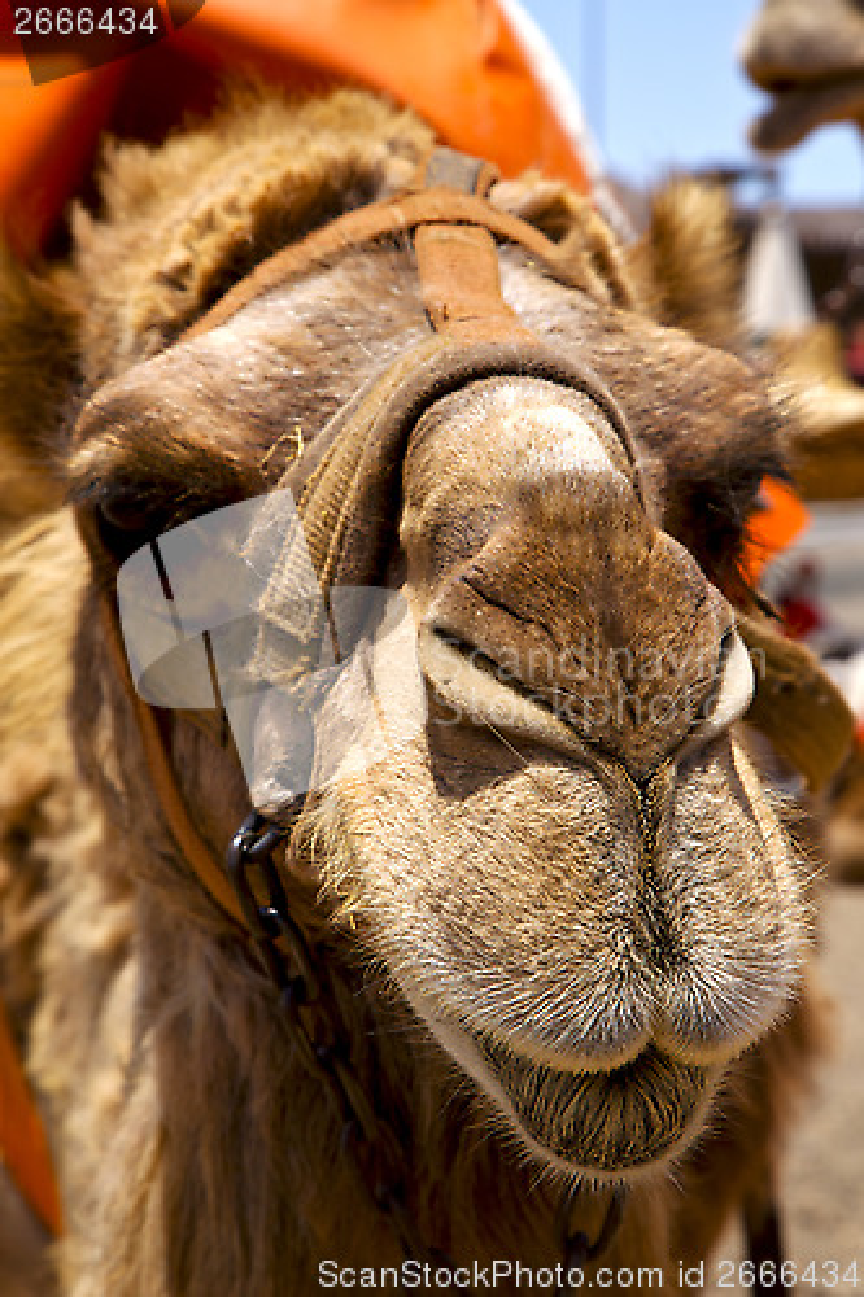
Prompt: What's the depth to the black chain? Tell me briefly.
Response: Around 90.9 centimetres.

Prompt: Depth reading at the leather halter strap @ (432, 237)? Tell me briefly.
Response: About 91.9 centimetres.

Prompt: I'm checking: the point at (81, 118) further than 250 centimetres from the camera?
Response: No.

